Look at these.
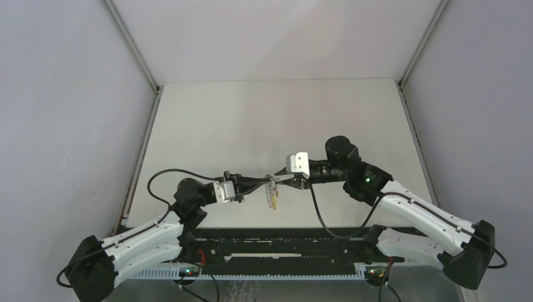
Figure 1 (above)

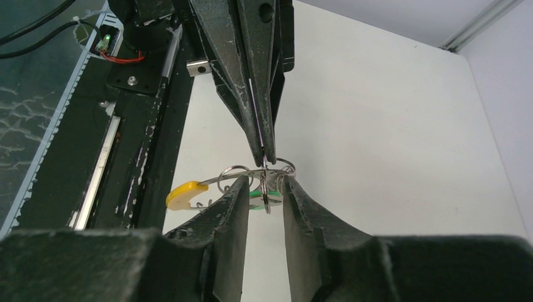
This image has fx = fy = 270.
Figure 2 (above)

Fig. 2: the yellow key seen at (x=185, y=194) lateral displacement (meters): 0.059 left
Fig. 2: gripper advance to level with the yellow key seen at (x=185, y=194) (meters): 0.019
